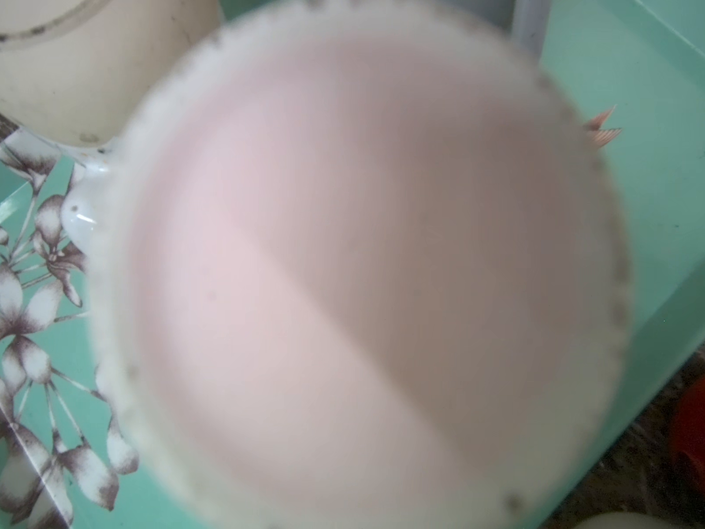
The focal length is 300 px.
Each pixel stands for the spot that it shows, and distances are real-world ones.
- measured distance point <590, 453> to point <650, 272>: 9.6cm
- point <595, 35> depth (from camera): 19.4cm
- camera proximity point <650, 272> vs point <71, 363>: Point <71, 363>
